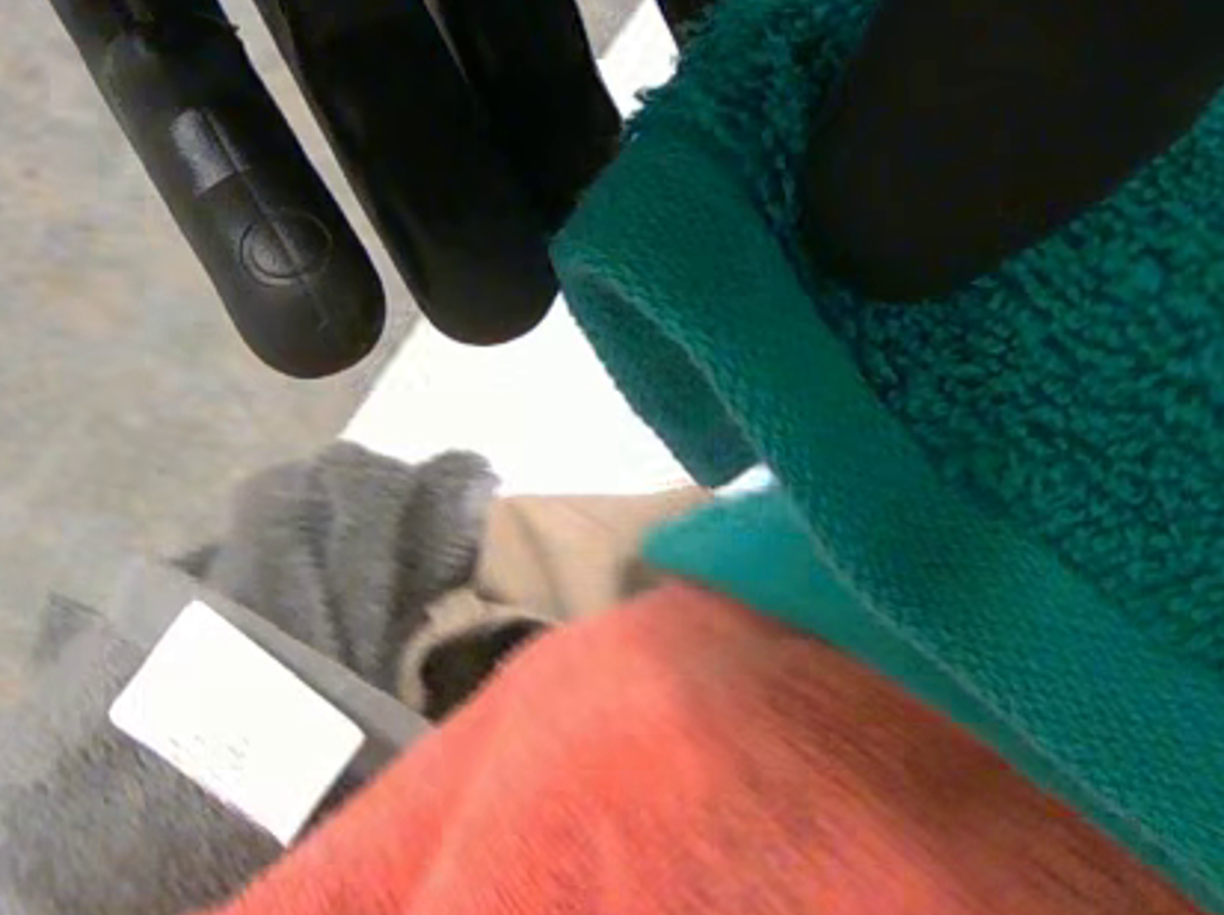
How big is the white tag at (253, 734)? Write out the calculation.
Physical span ≈ 4.6 cm
Endpoints: (149, 657), (328, 789)
Span in pixels = √((328 - 149)² + (789 - 657)²) = 222 px
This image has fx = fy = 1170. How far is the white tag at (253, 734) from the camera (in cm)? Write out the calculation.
Depth = focal length × physical span / span in pixels = 1170 × 4.6 / 222 = 24.2 cm
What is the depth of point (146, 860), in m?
0.229
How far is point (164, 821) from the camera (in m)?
0.231
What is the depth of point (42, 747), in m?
0.243
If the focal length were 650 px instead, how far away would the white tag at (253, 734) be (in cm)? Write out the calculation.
Depth = focal length × physical span / span in pixels = 650 × 4.6 / 222 = 13.5 cm
